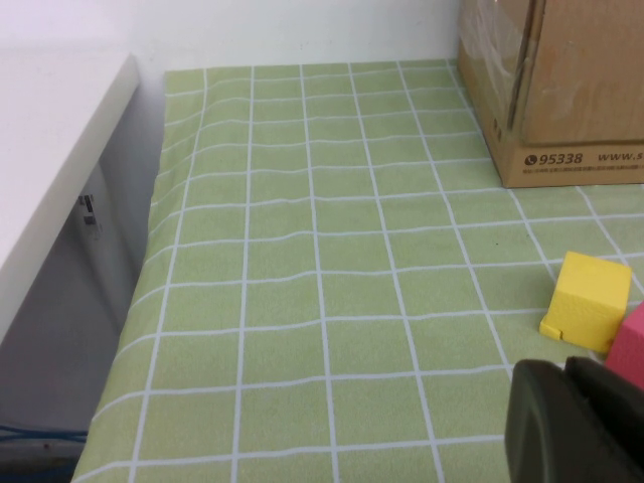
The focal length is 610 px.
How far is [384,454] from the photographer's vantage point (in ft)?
0.98

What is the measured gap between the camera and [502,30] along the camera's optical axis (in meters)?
0.43

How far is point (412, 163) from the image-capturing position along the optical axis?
49.3 centimetres

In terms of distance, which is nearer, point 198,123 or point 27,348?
point 198,123

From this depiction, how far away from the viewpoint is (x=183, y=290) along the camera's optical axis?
0.39m

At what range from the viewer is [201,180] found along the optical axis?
0.49 metres

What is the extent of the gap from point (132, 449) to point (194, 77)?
42.2cm

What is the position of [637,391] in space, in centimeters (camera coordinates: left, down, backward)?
(-5.0, 2.2, -9.6)

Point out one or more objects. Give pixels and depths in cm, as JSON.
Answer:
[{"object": "yellow cube", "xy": [589, 300], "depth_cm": 32.3}]

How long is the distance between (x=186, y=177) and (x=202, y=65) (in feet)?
0.62

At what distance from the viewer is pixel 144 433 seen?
0.32m

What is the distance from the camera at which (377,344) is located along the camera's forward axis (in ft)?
1.15

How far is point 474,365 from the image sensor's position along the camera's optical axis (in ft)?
1.10

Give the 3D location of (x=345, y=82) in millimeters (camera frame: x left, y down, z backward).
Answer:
(-27, -168, -608)

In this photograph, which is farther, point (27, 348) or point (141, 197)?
point (27, 348)

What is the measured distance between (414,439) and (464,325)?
0.08 metres

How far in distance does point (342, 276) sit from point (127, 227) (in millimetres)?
451

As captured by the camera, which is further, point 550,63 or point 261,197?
point 261,197
